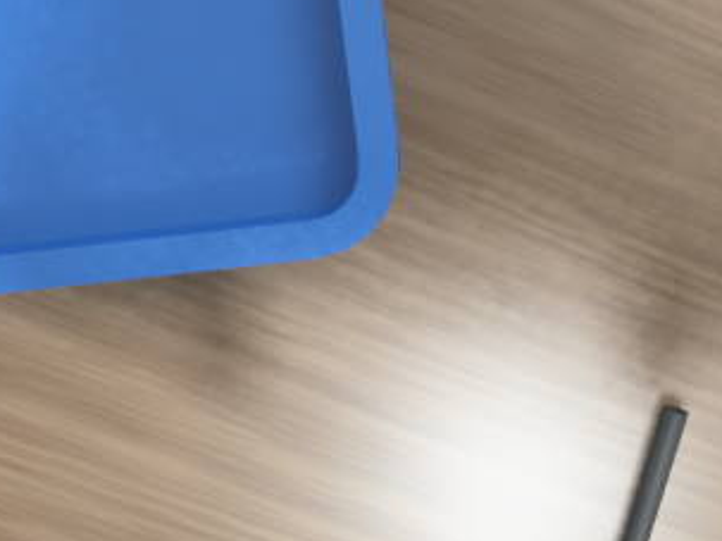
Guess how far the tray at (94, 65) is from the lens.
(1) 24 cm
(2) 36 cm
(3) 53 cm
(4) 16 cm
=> 4
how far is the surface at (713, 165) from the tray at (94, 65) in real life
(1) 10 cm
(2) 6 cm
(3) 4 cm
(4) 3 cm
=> 1
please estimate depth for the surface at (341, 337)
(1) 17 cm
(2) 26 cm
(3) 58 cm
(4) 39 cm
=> 1
